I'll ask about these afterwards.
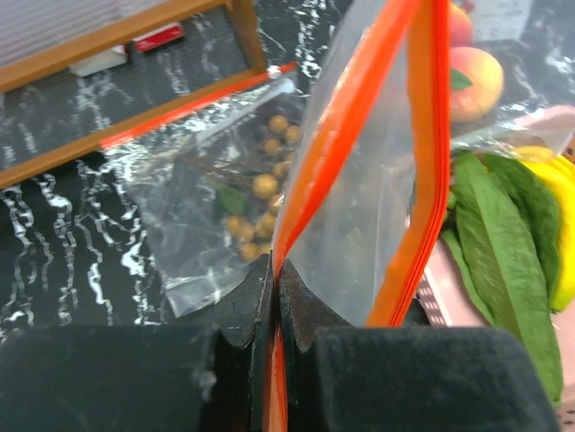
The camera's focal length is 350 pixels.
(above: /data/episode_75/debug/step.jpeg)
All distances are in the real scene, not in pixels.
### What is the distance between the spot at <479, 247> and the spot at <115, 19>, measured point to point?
17.2 inches.

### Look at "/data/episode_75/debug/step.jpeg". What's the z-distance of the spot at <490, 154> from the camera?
14.3 inches.

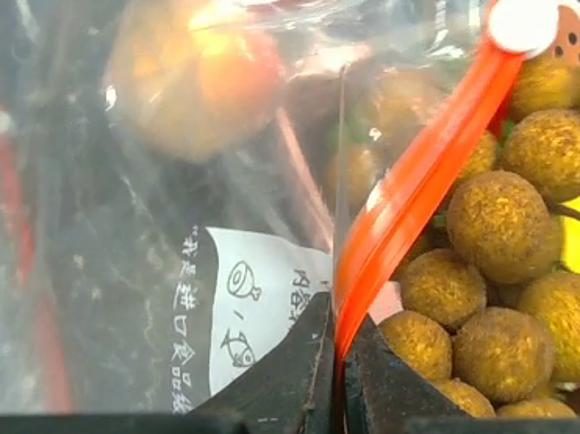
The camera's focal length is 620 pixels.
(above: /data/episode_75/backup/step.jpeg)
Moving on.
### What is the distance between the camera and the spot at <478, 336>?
5.2 inches.

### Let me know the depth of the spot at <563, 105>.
6.3 inches.

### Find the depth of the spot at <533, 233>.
5.3 inches.

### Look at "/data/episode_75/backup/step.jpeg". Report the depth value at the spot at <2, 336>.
13.8 inches.

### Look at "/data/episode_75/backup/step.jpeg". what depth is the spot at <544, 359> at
5.2 inches.

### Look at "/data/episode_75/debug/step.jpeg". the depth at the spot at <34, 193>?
18.7 inches.

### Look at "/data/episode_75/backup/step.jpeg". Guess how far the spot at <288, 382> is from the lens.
3.6 inches.

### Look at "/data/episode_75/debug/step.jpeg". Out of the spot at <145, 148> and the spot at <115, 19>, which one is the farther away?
The spot at <145, 148>.

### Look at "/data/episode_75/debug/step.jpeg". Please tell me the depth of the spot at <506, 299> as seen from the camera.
13.5 inches.

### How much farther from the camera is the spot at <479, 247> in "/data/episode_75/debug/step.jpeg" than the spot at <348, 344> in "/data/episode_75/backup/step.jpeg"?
9.8 inches.

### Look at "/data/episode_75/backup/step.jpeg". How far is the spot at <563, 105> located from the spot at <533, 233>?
1.8 inches.

